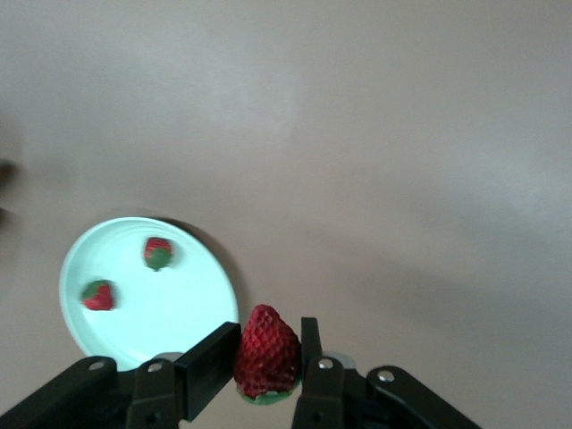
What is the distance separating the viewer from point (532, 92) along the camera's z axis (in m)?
0.29

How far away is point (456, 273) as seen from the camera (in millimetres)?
332

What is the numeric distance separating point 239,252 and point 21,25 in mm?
315

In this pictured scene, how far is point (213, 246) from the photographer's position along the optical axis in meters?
0.36

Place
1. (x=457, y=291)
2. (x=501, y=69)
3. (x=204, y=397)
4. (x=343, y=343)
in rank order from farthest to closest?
1. (x=343, y=343)
2. (x=457, y=291)
3. (x=501, y=69)
4. (x=204, y=397)

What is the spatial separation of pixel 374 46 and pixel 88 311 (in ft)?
1.34

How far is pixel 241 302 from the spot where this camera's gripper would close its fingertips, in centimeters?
21.5

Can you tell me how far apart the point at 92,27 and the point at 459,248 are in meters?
0.41

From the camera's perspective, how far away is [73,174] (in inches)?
14.64

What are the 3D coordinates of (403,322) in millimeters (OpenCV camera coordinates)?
(117, 106, 351)

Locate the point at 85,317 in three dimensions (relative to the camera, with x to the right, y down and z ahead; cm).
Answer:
(-23.2, 11.3, 39.1)

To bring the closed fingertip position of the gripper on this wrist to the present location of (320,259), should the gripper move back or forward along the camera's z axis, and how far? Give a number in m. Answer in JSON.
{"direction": "forward", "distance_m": 0.186}

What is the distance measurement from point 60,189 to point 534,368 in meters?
0.53

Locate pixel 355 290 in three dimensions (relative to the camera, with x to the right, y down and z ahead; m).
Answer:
(0.067, 0.073, 0.352)

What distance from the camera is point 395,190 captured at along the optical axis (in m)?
0.33

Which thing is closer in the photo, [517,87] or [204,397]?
[204,397]

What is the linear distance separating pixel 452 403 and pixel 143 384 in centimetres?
36.7

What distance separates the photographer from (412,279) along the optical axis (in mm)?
340

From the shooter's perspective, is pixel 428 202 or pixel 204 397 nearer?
pixel 204 397

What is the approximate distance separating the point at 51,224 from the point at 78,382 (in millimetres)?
359

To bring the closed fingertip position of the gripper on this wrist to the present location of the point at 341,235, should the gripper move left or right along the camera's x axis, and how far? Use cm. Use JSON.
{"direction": "right", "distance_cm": 6.3}

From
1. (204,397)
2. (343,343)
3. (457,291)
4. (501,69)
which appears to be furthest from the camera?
(343,343)

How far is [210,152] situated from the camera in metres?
0.34

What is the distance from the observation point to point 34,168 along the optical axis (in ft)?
1.24

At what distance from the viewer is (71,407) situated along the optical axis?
9.4cm

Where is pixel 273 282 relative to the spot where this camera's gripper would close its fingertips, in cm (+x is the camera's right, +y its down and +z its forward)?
(-0.6, 0.5, 19.9)
